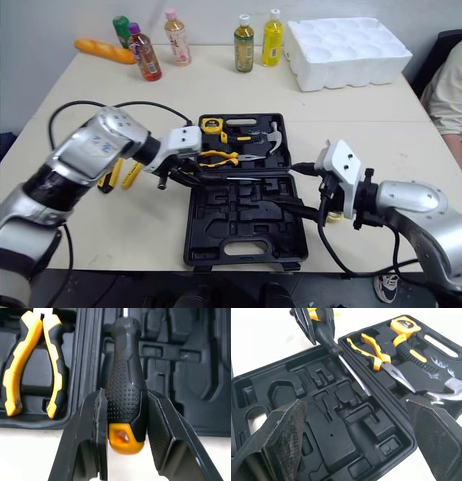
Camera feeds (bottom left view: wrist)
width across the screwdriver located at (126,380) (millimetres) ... 23
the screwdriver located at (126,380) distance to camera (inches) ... 3.2
